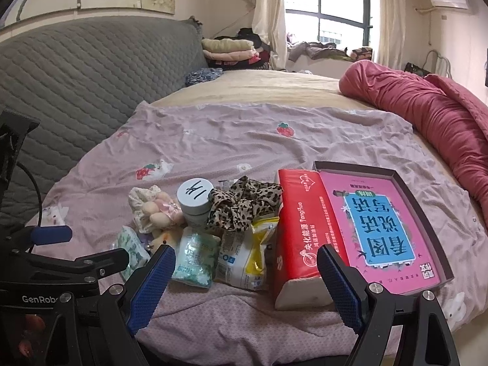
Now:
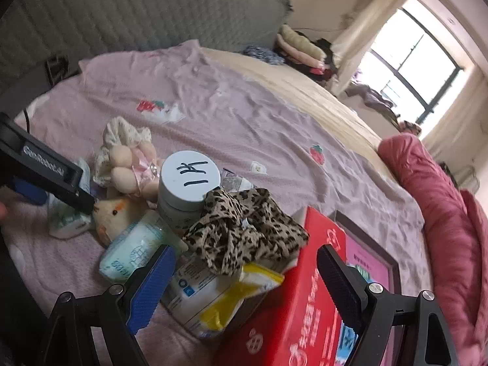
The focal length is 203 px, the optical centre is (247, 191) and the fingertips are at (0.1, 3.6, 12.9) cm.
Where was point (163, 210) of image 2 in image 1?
[192, 222]
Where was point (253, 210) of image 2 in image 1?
[242, 191]
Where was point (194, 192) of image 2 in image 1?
[201, 199]
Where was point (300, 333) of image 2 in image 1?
[304, 242]
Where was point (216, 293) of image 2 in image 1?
[248, 251]
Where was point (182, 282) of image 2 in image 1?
[225, 257]
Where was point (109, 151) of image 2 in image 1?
[141, 210]
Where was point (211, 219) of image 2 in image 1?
[215, 205]
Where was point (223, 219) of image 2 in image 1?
[222, 202]
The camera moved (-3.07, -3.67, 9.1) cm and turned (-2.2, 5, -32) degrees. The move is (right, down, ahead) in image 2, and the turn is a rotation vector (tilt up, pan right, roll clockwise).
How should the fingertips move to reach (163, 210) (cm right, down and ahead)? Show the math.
Same point in image 1: (192, 222)
Lens distortion: too large to triangulate
Depth ≈ 16.2 cm
Right of the camera ≈ -7.2 cm
Down from the camera ≈ 1.6 cm
Offset = (right, down, depth) - fingertips = (-7.2, 1.6, 16.2) - (0.1, 3.6, 12.9) = (-7.3, -2.0, 3.3) cm
If I closed now, would that point be between the fingertips? no
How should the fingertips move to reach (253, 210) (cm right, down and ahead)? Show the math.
Same point in image 1: (242, 191)
Lens distortion: small
Corrected for the turn = (242, 191) rotated by (2.2, -5, 32) degrees = (228, 176)
Parallax in y = 176 - 210 = -34 px
Pixels from centre = 176 - 191 = -15 px
Depth = (focal length · move down - pixels from centre · move ahead) / parallax = (203 · (-3.67) - (-15) · 9.1) / (-34) = (-745.01 - (-136.5)) / (-34) = -608.51 / (-34) = 17.9 cm
Right of the camera = (x - centre x) · depth / focal length = (253 - 247) · 17.9 / 203 = 0.5 cm
Down from the camera = (y - centre y) · depth / focal length = (210 - 191) · 17.9 / 203 = 1.7 cm
Offset = (right, down, depth) - fingertips = (0.5, 1.7, 17.9) - (0.1, 3.6, 12.9) = (0.4, -1.9, 5.0) cm
If I closed now, would that point be between the fingertips? no
